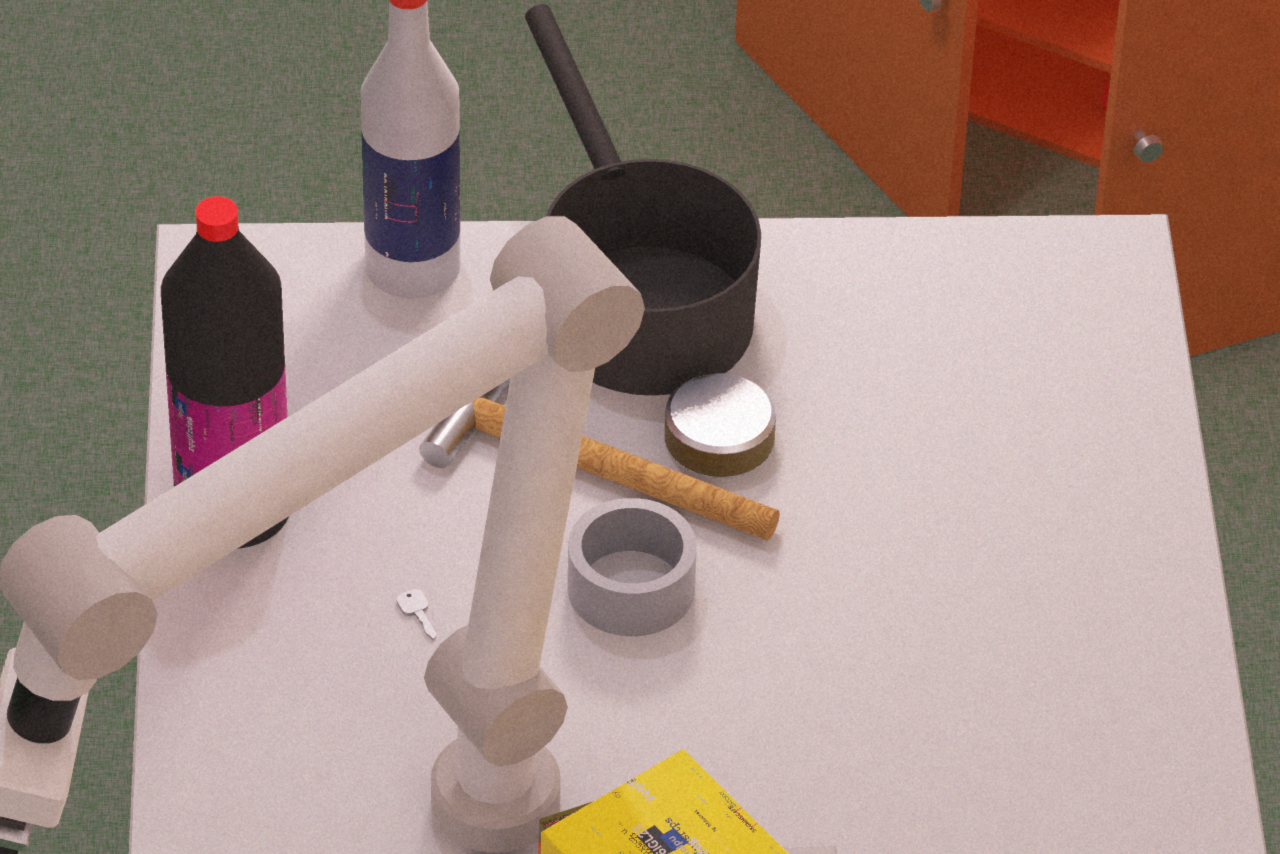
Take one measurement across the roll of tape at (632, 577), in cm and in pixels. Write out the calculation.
Real size ~ 10.6 cm
Opposite edges: (632, 498), (632, 635)
Apparent size = 635 - 498 = 137 px
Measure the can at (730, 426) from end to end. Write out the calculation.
Real size ~ 8.4 cm
Opposite edges: (665, 426), (775, 426)
Apparent size = 775 - 665 = 110 px
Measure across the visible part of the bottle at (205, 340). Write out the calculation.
Real size ~ 8.6 cm
Opposite edges: (164, 343), (283, 335)
Apparent size = sqrt((283 - 164)**2 + (343 - 335)**2) = 119 px
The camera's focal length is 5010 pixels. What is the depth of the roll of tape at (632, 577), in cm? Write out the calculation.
Distance = focal length * real size / apparent size = 5010 * 10.6 / 137 = 387.6 cm
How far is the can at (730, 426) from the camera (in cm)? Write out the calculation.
Distance = focal length * real size / apparent size = 5010 * 8.4 / 110 = 382.6 cm
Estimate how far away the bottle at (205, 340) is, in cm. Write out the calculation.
Distance = focal length * real size / apparent size = 5010 * 8.6 / 119 = 362.1 cm
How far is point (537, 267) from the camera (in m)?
3.249
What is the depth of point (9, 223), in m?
5.059
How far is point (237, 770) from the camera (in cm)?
362.5
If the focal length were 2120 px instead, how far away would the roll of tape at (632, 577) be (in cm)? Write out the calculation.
Distance = focal length * real size / apparent size = 2120 * 10.6 / 137 = 164.0 cm
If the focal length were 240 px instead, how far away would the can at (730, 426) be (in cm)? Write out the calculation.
Distance = focal length * real size / apparent size = 240 * 8.4 / 110 = 18.3 cm
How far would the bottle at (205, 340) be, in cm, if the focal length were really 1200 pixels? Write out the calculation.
Distance = focal length * real size / apparent size = 1200 * 8.6 / 119 = 86.7 cm
